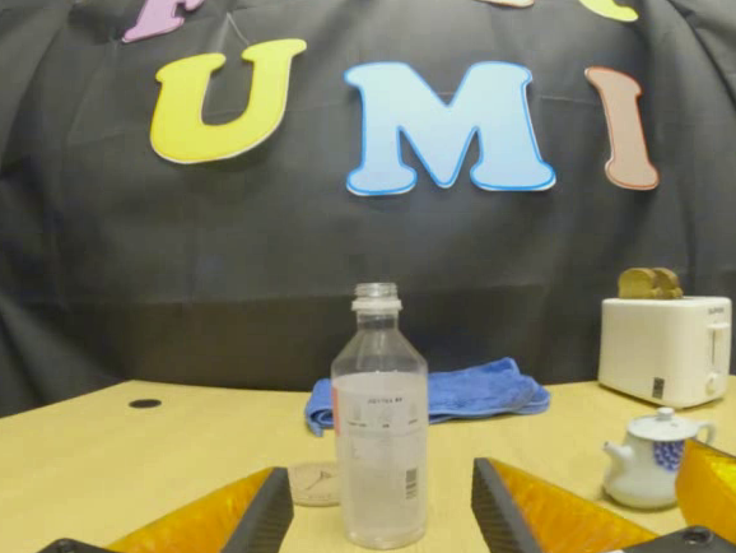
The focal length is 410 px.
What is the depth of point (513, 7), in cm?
67.5
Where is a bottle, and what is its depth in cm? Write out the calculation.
Location: (377, 371)
Edges: (334, 416), (427, 416)
Apparent size = 427 - 334 = 93 px
Real size ≈ 5.8 cm
Distance from the camera = focal length * real size / apparent size = 410 * 5.8 / 93 = 25.6 cm
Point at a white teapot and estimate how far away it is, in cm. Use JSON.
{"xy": [638, 483], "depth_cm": 23.2}
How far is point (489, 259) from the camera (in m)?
0.675
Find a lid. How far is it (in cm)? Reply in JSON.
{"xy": [660, 426], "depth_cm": 25.2}
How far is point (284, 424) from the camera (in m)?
0.535
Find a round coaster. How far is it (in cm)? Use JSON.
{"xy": [315, 486], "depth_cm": 34.6}
